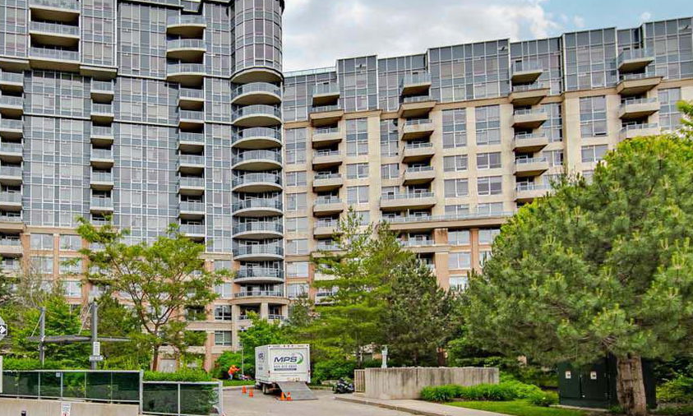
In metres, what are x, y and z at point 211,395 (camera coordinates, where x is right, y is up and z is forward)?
(-4.59, -6.31, 28.88)

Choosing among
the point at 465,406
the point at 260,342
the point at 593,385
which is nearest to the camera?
the point at 593,385

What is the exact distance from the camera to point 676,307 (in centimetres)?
2099

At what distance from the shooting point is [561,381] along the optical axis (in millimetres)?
32365

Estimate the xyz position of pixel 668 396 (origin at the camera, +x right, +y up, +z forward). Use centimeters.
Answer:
(1178, -684, 3156)

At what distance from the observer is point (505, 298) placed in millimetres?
24720

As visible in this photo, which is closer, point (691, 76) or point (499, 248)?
point (499, 248)

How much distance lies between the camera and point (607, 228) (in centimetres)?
2449

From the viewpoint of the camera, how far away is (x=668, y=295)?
2104cm

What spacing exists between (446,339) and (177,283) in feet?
57.2

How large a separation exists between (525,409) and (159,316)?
76.6 feet

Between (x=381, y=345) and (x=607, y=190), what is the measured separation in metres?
30.8

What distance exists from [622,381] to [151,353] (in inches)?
1214

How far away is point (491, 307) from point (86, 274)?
140 ft

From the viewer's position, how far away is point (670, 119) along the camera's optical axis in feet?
259

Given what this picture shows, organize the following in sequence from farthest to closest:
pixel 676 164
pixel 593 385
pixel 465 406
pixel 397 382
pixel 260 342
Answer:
1. pixel 260 342
2. pixel 397 382
3. pixel 465 406
4. pixel 593 385
5. pixel 676 164

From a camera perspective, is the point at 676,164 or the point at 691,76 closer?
the point at 676,164

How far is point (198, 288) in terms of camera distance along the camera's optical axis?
48.0 m

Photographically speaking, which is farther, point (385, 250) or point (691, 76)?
point (691, 76)

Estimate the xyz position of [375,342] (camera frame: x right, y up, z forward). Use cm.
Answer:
(181, -850, 5423)

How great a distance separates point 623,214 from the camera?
24.6 m

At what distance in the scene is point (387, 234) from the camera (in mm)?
59946

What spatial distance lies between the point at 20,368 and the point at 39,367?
75 cm
